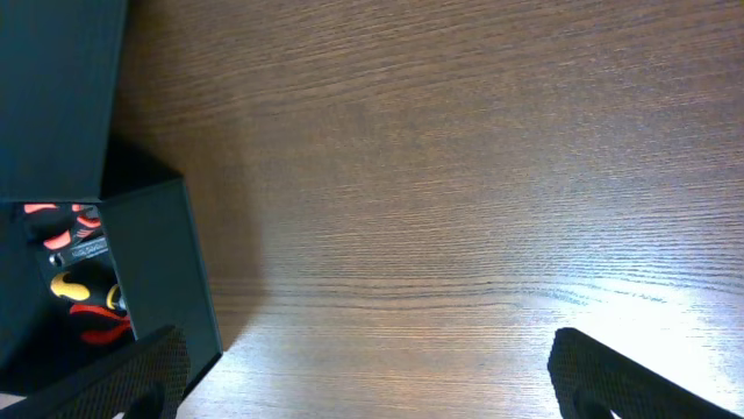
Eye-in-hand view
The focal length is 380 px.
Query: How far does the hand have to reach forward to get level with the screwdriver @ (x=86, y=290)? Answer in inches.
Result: roughly 8.2 in
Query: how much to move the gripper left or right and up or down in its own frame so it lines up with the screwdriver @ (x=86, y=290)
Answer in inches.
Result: left 10.3 in, then down 5.6 in
